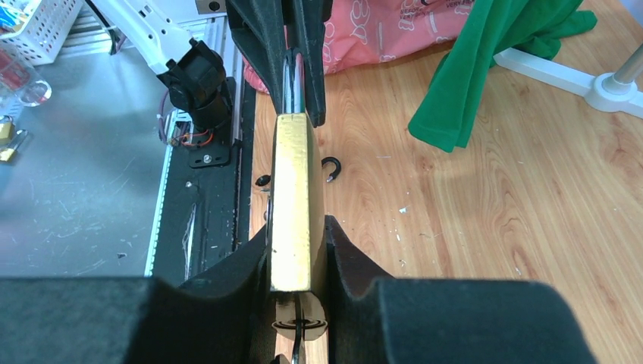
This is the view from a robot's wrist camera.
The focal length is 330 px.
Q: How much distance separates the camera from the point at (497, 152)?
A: roughly 48.9 centimetres
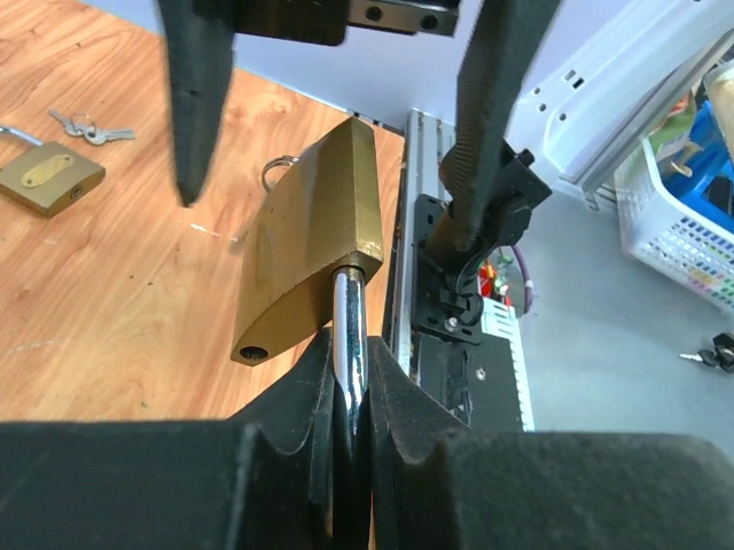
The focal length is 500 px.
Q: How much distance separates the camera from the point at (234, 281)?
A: roughly 40.4 centimetres
